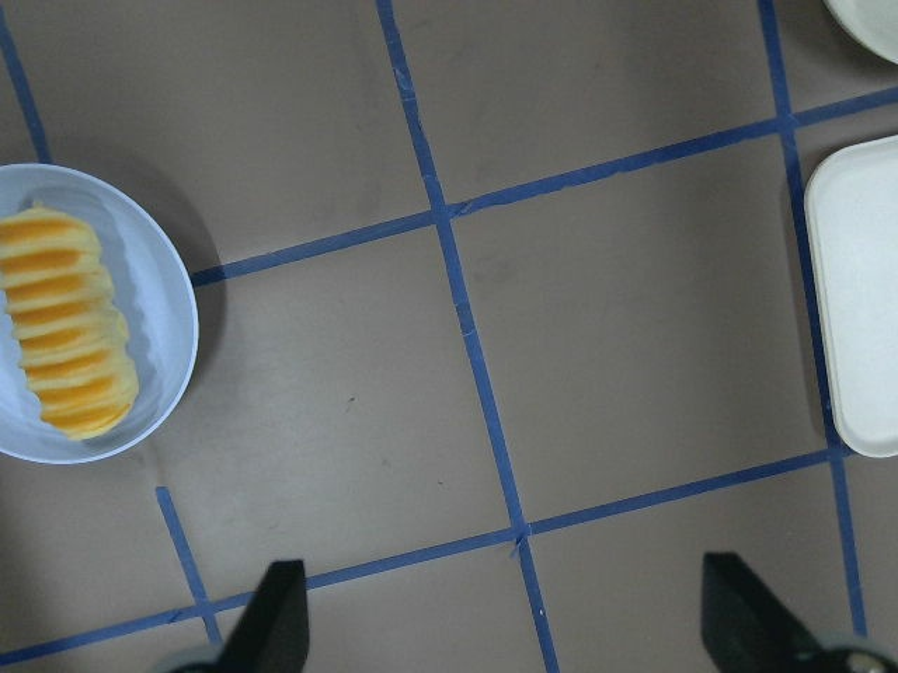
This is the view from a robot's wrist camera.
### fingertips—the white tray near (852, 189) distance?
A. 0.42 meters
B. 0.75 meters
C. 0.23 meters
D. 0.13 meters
A

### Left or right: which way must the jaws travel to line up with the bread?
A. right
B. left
B

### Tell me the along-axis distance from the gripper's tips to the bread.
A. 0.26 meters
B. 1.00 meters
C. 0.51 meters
A

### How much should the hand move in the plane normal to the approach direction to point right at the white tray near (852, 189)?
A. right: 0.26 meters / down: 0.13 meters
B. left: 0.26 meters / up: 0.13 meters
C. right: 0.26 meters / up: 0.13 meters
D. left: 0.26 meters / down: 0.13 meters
C

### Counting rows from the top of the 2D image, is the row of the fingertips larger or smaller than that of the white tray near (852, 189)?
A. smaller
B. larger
B

